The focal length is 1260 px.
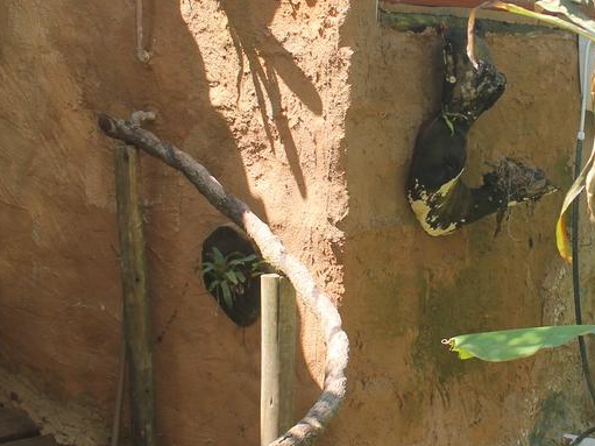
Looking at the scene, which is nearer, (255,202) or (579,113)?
(255,202)

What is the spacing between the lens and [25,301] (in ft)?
18.8

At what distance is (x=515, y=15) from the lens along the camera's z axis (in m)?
5.55

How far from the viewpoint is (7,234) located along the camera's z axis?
18.8 ft

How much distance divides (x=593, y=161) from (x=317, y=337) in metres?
1.93

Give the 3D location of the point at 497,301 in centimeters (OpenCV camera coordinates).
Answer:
(89, 35, 557)

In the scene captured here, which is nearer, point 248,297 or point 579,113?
point 248,297

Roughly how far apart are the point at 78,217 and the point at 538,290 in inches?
82.3

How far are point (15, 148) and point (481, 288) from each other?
212 cm

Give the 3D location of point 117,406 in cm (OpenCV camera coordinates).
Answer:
(-75, 76, 542)

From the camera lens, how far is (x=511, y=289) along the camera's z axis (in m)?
5.63

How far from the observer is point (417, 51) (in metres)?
5.02

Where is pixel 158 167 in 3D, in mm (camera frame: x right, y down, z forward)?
(-571, -235, 5291)

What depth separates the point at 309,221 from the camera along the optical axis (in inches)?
192

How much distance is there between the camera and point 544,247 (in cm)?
578

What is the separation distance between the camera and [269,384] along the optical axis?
345 cm

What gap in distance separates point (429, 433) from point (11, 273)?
199 centimetres

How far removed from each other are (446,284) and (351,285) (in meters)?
0.60

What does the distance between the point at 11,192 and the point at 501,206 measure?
2148 mm

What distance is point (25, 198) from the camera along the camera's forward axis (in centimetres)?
562
